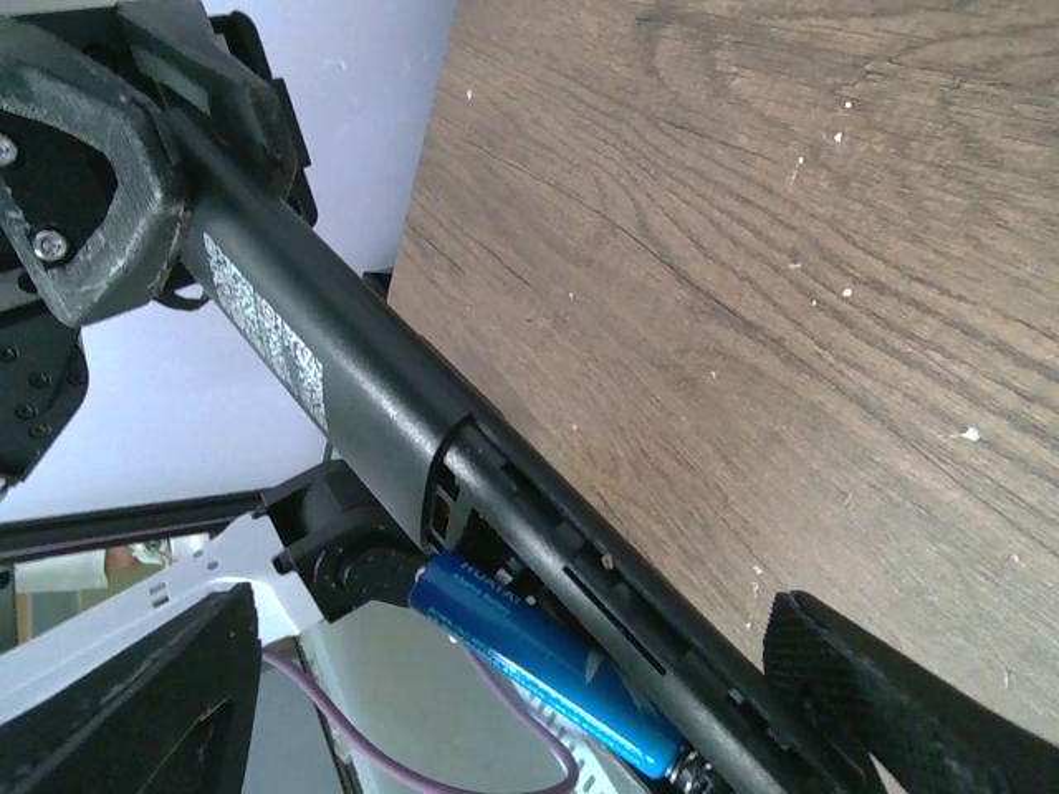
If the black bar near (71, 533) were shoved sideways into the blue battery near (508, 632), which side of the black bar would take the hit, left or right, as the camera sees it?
Right
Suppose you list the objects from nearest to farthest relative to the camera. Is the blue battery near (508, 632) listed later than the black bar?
No
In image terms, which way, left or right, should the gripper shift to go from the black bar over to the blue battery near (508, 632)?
Right
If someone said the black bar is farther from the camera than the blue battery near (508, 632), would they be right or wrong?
Right
